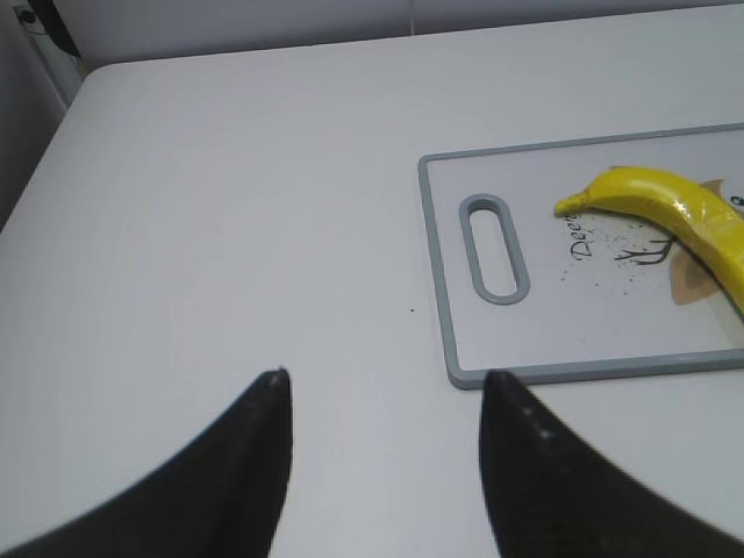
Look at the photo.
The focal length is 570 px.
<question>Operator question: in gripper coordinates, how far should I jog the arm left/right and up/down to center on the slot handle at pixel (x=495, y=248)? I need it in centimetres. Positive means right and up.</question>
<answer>8.9, -7.0</answer>
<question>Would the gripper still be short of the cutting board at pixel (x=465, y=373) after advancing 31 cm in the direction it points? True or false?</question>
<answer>False</answer>
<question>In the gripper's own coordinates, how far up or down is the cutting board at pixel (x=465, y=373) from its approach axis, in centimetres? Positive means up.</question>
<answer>-12.5</answer>
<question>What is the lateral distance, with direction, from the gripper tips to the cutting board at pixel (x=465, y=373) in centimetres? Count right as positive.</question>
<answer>5.5</answer>
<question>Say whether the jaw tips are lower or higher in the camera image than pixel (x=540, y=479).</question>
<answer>Higher</answer>
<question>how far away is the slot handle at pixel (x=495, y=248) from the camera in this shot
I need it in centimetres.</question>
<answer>43.8</answer>
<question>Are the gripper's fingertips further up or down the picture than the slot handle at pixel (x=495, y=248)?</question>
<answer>Down</answer>
